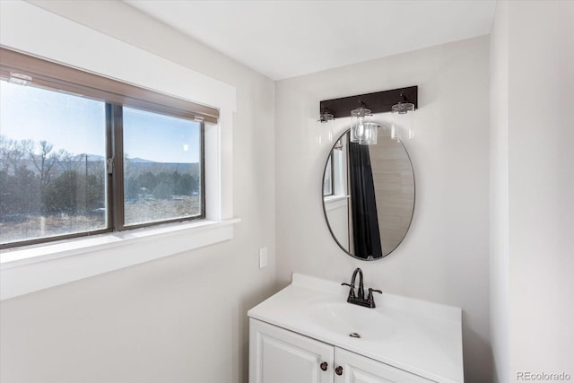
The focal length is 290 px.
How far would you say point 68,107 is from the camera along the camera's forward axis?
107 centimetres

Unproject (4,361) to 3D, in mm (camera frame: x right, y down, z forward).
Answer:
(-853, 512, 865)

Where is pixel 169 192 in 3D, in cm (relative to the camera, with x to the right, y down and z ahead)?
(-60, 0, 146)

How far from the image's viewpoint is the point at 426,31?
136cm

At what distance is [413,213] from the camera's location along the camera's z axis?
5.15 ft

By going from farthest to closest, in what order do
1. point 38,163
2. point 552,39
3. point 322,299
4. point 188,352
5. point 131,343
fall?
point 322,299, point 188,352, point 131,343, point 38,163, point 552,39

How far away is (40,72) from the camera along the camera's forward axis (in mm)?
915

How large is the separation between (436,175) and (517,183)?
66cm

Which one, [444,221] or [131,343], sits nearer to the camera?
[131,343]

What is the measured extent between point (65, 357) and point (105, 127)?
2.84ft

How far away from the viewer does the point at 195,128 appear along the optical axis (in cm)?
160

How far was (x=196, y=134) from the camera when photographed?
62.9 inches

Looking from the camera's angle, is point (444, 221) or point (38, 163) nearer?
point (38, 163)

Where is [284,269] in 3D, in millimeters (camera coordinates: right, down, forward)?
(-16, 557, 2043)

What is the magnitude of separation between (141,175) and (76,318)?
24.1 inches

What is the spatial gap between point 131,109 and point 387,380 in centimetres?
160

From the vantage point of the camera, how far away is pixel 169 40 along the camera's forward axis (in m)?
1.32

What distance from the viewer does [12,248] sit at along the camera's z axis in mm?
945

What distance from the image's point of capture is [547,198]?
833mm

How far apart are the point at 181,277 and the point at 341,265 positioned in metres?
0.95

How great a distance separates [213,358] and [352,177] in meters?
1.30

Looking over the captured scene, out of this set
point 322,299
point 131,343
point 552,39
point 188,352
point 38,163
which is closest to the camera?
point 552,39

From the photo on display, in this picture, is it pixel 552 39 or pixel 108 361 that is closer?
pixel 552 39
